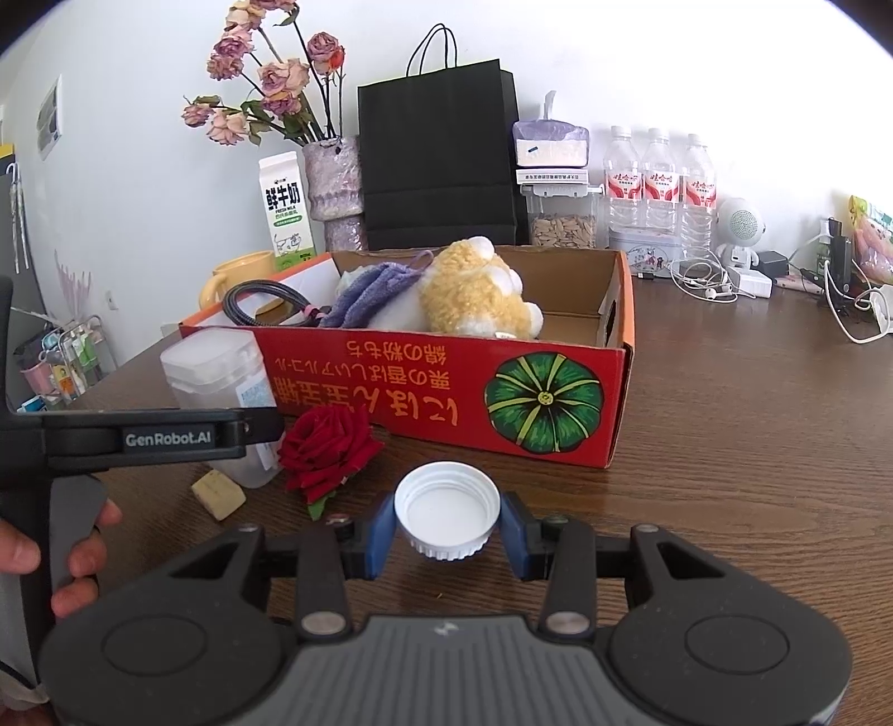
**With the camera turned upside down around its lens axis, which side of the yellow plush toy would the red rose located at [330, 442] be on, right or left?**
right

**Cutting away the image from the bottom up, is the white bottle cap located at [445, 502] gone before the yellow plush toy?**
yes

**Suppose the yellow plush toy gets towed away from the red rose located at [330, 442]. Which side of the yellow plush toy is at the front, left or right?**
right

